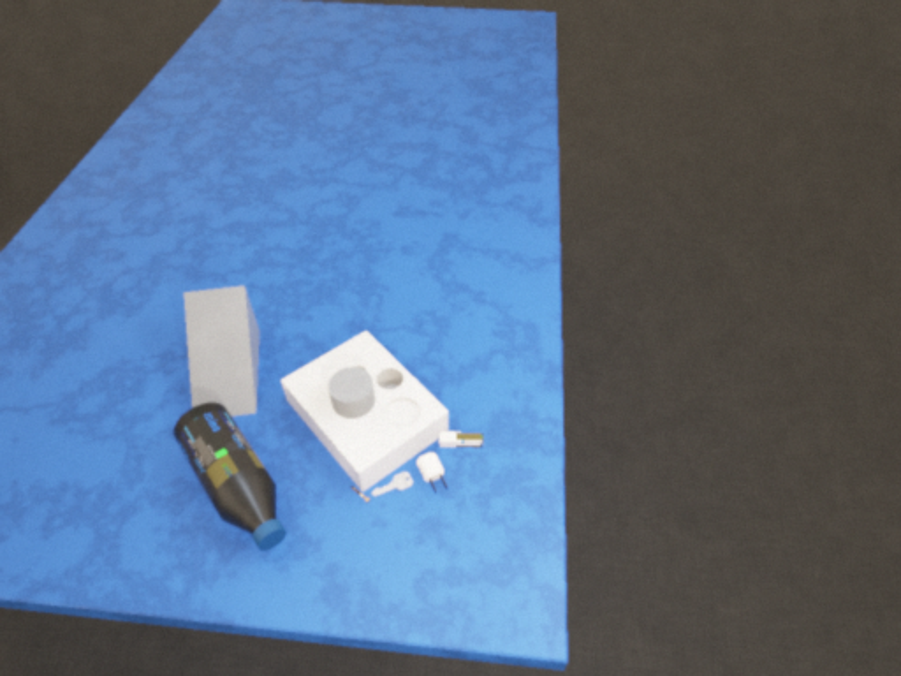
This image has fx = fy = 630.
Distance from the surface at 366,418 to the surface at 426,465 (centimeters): 8.5 cm
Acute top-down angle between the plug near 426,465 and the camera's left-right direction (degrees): 66°
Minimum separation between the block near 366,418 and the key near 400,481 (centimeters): 0.7 cm
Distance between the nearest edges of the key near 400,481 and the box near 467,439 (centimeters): 5.0 cm
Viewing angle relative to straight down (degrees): 42°
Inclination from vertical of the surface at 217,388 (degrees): 58°
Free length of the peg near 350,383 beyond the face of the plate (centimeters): 3.2 cm
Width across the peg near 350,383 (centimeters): 5.0 cm
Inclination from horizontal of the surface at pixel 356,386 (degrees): 0°
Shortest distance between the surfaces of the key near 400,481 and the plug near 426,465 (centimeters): 1.3 cm
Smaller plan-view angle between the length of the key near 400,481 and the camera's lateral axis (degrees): 25°
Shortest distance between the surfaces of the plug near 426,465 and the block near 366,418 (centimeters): 1.2 cm
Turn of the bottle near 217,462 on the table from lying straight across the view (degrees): 52°
